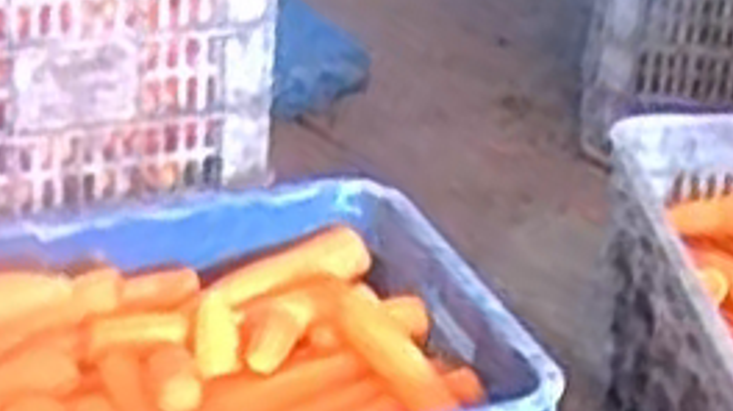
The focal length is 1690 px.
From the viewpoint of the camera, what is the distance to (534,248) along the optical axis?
1.882 meters

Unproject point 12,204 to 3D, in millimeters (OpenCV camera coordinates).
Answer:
(-275, -1, 1334)

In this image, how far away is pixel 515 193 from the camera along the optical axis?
2.000 metres

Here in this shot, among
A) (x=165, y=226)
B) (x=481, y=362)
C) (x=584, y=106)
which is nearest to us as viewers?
(x=481, y=362)

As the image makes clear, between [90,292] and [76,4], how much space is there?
21.8 cm

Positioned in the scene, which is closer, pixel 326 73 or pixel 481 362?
pixel 481 362

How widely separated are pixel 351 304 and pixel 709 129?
441 mm

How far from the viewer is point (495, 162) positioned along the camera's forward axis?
6.800 feet

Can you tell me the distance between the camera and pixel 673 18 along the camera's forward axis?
1979 mm

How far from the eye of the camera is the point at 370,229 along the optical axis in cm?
140.2

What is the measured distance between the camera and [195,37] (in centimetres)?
133.8

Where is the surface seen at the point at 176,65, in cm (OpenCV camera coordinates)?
(-15.0, -11.1, 134.3)

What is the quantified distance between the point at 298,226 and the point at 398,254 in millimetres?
89

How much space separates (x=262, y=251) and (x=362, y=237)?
0.281 ft

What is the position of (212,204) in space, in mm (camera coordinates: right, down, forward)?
(-125, -1, 1381)

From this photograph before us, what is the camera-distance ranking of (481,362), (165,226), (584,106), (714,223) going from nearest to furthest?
(481,362) → (165,226) → (714,223) → (584,106)

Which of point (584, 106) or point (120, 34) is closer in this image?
point (120, 34)

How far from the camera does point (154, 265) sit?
52.56 inches

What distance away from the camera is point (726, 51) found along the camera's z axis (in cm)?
199.0

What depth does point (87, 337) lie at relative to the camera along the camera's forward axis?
126.2 cm

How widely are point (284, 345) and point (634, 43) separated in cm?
87.6

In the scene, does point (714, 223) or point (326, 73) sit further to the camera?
point (326, 73)
